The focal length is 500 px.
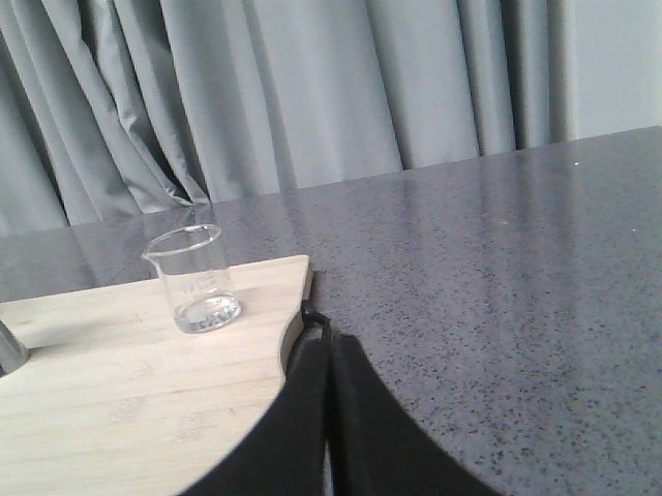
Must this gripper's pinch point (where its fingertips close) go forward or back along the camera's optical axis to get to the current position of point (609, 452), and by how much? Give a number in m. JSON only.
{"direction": "forward", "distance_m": 0.091}

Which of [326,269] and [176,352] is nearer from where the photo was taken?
[176,352]

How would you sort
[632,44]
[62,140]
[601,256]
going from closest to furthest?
[601,256] < [632,44] < [62,140]

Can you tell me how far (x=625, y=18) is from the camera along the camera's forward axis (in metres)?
0.651

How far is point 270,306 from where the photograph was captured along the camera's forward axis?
35.6 cm

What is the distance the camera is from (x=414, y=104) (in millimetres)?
711

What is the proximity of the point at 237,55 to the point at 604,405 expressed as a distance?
2.108 ft

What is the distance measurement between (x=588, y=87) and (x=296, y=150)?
411mm

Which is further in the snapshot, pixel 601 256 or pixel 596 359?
pixel 601 256

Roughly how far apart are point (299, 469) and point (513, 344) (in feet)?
0.820

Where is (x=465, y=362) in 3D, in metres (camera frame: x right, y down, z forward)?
(0.073, 0.070, 0.283)

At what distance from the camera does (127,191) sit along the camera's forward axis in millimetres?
782

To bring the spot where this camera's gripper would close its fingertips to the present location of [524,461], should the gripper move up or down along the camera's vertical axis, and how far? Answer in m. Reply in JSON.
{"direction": "down", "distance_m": 0.061}

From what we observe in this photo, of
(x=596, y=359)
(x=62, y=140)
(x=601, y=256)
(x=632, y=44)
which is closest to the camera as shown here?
(x=596, y=359)

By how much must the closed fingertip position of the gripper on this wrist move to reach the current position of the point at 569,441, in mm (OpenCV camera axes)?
(99, 55, 100)

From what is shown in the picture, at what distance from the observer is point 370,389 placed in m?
0.089

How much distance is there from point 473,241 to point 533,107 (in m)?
0.355

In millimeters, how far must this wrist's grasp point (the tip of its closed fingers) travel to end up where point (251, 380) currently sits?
168

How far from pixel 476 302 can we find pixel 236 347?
0.530 ft

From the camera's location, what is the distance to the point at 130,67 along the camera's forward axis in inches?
27.35

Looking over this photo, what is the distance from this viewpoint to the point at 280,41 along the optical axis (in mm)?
706

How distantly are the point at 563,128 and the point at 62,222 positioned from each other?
30.05 inches

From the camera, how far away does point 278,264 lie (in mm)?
431

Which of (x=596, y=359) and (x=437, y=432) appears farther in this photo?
(x=596, y=359)

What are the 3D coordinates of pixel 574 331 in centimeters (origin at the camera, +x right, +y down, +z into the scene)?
(13.7, 5.4, 29.2)

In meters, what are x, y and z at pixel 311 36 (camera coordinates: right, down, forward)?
(-0.030, -0.268, 0.680)

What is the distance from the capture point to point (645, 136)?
655 mm
